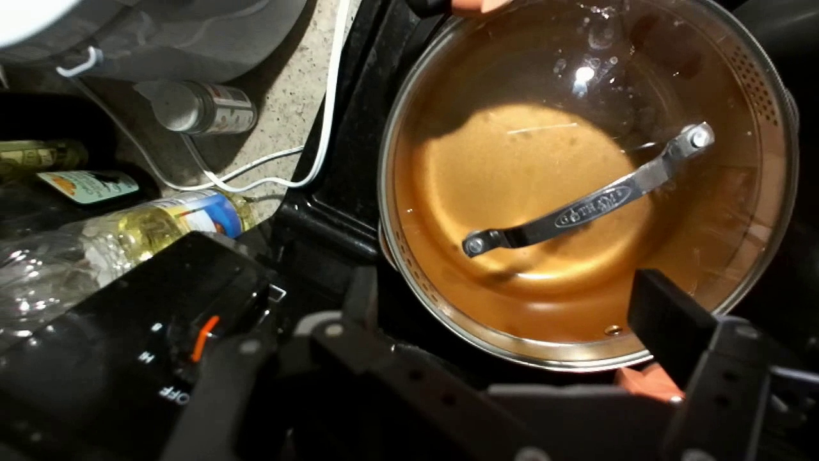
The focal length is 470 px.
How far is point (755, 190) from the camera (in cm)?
26.3
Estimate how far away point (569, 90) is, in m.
0.362
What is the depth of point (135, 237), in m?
0.369
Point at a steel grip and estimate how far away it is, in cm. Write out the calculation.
Position in the image: (591, 209)
Endpoints: (471, 257), (714, 136)
Size in the image = sqrt((714 - 471)**2 + (257 - 136)**2) = 271 px
True size ~ 13.5 cm
Distance from the camera = focal length * true size / size in the image = 470 * 13.5 / 271 = 23.4 cm
